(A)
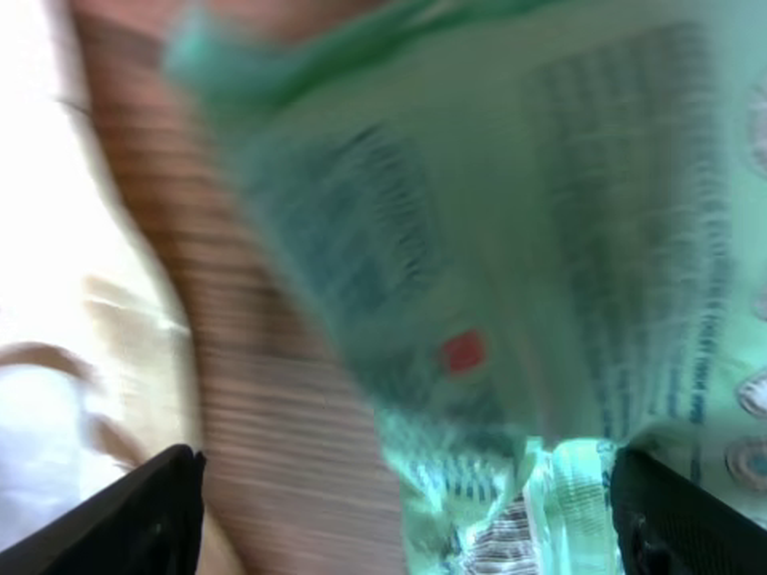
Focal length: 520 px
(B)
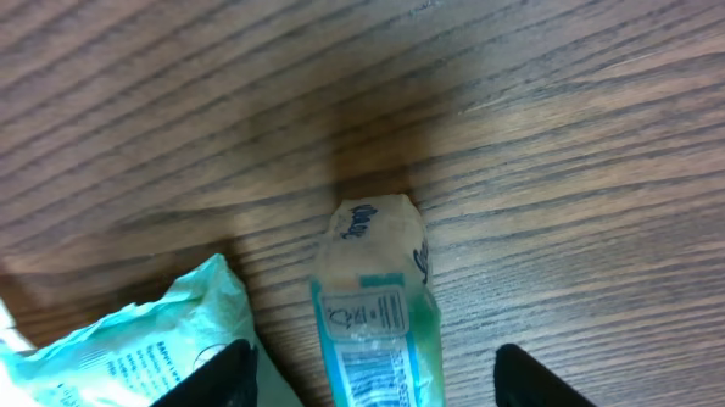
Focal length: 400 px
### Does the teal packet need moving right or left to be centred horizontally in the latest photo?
right

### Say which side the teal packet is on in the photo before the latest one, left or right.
right

